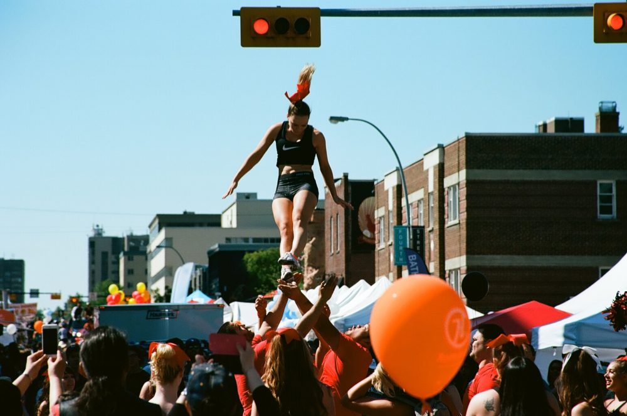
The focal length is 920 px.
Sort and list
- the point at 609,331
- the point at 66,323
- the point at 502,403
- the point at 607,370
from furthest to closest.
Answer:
the point at 66,323, the point at 609,331, the point at 607,370, the point at 502,403

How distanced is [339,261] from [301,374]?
53156 millimetres

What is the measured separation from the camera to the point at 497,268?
35.1 m

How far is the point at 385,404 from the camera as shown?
18.3ft

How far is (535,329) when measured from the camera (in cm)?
1346

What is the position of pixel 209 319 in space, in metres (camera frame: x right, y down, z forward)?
(-2.38, 2.55, 21.00)

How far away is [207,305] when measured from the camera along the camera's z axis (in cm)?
2108

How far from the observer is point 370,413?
5.59m

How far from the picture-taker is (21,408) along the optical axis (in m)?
5.19

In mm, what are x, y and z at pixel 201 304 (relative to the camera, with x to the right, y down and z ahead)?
(-2564, 2198, 20969)

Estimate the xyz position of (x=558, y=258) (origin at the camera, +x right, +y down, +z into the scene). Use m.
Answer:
(9.38, 1.92, 35.06)

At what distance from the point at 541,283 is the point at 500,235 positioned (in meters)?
2.39

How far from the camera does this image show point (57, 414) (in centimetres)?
451

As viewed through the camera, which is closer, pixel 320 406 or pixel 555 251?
pixel 320 406

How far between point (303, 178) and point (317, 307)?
2236 mm

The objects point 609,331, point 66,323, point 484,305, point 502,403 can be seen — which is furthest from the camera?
point 484,305

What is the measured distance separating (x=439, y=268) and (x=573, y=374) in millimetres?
31684

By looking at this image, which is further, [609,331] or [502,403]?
[609,331]

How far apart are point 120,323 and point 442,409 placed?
1525cm

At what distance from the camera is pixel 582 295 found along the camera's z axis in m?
15.6

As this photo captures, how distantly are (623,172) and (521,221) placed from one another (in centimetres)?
433

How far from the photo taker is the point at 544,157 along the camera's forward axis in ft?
115

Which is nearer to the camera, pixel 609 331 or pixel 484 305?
pixel 609 331
